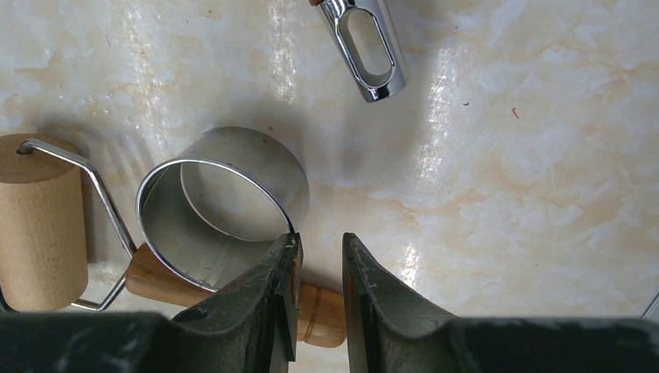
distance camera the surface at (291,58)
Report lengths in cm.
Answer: 14.9 cm
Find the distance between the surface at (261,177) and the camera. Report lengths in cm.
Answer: 14.6 cm
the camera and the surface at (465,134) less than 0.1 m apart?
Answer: No
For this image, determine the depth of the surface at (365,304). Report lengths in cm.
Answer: 8.5 cm
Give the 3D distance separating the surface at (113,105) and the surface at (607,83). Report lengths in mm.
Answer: 204 mm
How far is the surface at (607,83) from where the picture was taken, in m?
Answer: 0.135 m
